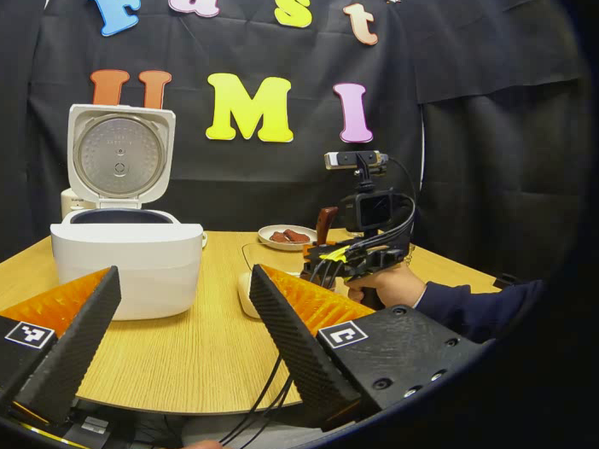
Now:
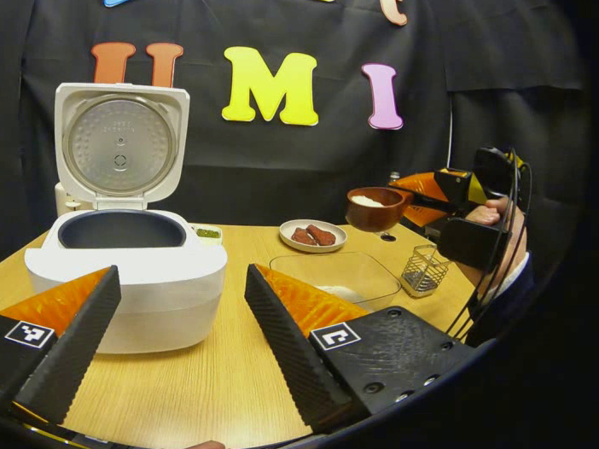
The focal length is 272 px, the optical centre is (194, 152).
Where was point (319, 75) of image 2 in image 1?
[293, 96]
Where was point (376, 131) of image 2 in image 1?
[347, 145]
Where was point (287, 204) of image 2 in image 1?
[265, 212]
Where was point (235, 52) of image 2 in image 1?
[217, 78]
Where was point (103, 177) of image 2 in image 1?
[105, 182]
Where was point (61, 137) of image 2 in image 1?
[72, 147]
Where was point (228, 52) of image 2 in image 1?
[211, 78]
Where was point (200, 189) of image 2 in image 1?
[186, 201]
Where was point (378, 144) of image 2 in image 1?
[349, 157]
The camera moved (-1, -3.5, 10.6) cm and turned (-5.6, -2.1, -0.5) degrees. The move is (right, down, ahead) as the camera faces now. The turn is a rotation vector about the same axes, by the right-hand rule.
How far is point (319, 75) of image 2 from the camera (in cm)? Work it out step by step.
In image 1: (293, 96)
Lens distortion: too large to triangulate
Depth ~ 81.5 cm
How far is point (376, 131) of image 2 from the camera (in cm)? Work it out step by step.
In image 1: (347, 145)
Lens distortion: too large to triangulate
Depth ~ 79.8 cm
